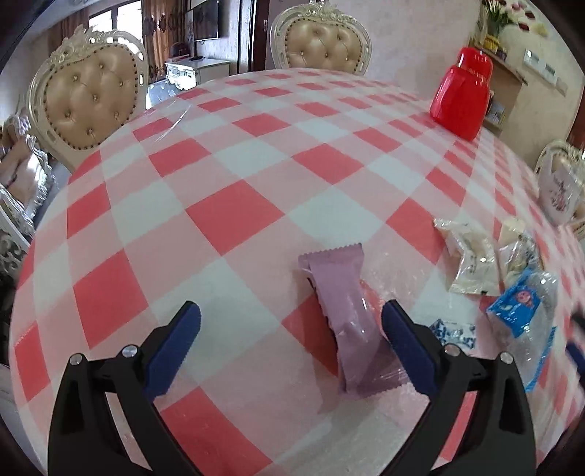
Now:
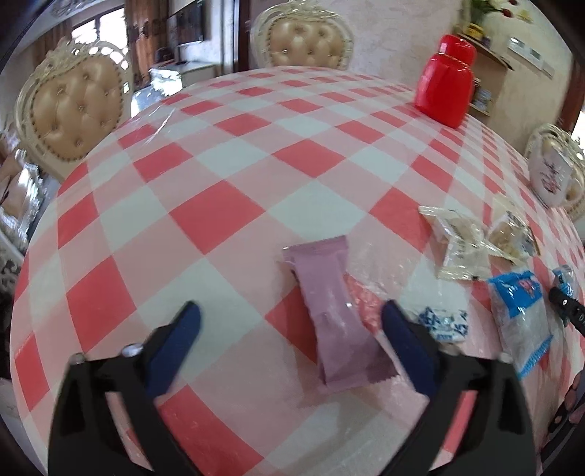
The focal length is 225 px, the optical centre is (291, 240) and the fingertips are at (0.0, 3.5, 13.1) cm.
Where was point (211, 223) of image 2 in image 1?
[229, 223]
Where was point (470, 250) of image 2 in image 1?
[481, 265]
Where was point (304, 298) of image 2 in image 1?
[322, 306]
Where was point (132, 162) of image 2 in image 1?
[147, 155]
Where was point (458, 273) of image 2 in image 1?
[468, 287]
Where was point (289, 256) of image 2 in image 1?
[305, 263]
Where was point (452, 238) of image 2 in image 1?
[465, 252]
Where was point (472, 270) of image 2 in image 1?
[481, 284]
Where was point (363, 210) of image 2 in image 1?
[380, 220]
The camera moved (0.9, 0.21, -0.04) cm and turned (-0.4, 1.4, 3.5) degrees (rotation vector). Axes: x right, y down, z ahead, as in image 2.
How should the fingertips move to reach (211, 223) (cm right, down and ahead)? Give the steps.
Same point in image 1: (229, 223)
Lens distortion: too large to triangulate
Depth ≈ 15.6 cm
Right of the camera ≈ -5.8 cm
Down from the camera ≈ -1.2 cm
From the fingertips = (right, down, depth) - fingertips = (-5.8, -1.2, 15.6) - (0.0, 3.5, 13.1) = (-5.8, -4.7, 2.5) cm
Between the fingers? no
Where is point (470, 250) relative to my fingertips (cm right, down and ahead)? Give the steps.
Same point in image 1: (481, 265)
Lens distortion: too large to triangulate
Depth ≈ 13.6 cm
Right of the camera ≈ 14.2 cm
Down from the camera ≈ 0.8 cm
From the fingertips = (right, down, depth) - fingertips = (14.2, 0.8, 13.6) - (0.0, 3.5, 13.1) = (14.2, -2.7, 0.5) cm
Between the fingers? no
